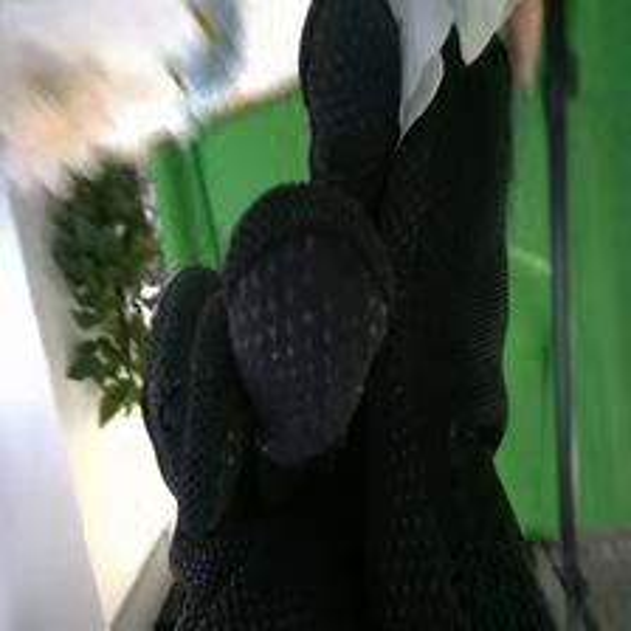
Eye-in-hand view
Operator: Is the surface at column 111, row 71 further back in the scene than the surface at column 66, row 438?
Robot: nope
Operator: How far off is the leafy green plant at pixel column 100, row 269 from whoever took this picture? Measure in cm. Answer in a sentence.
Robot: Relative to the camera, the leafy green plant at pixel column 100, row 269 sits at a depth of 213.5 centimetres.
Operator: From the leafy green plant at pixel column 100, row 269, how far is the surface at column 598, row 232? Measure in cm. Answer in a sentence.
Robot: The estimated distance from the surface at column 598, row 232 to the leafy green plant at pixel column 100, row 269 is 260.1 centimetres.
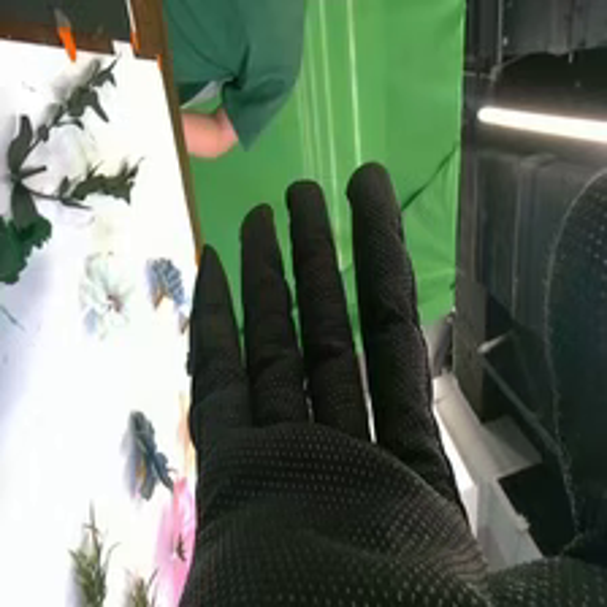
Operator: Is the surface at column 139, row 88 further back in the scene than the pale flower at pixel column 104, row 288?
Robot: yep
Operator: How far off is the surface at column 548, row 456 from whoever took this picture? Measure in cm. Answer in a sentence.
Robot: Relative to the camera, the surface at column 548, row 456 sits at a depth of 259.8 centimetres.
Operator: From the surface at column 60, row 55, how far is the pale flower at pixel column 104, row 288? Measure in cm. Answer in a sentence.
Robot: The estimated distance from the pale flower at pixel column 104, row 288 to the surface at column 60, row 55 is 9.1 centimetres.
